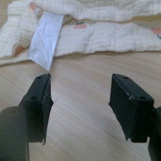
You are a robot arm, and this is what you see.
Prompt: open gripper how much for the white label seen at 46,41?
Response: Approximately 1.1 inches.

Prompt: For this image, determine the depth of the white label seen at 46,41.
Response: Approximately 7.2 inches.

